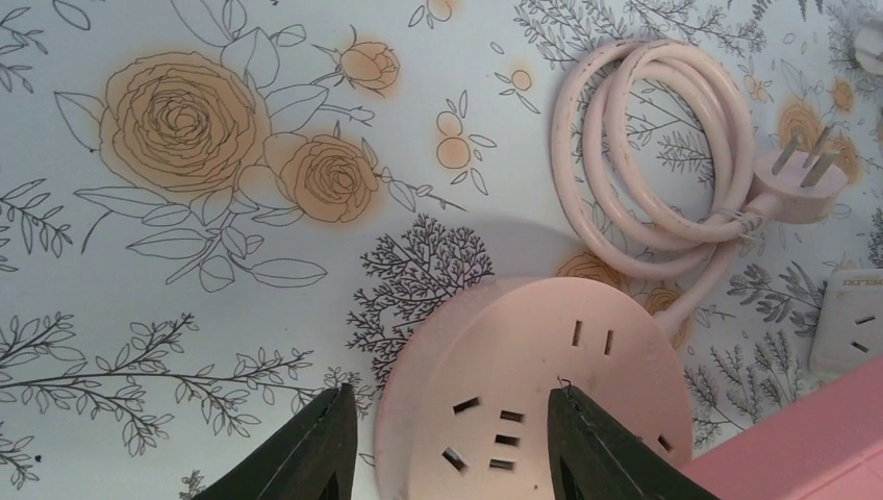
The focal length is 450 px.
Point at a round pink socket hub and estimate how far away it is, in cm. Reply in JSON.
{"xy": [521, 353], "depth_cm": 12.1}
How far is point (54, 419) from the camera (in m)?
0.105
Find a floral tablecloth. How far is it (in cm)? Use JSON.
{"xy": [155, 261], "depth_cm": 11.6}
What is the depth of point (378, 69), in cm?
14.5
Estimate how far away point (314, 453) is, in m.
0.069
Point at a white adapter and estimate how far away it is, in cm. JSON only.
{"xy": [849, 323], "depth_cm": 21.5}
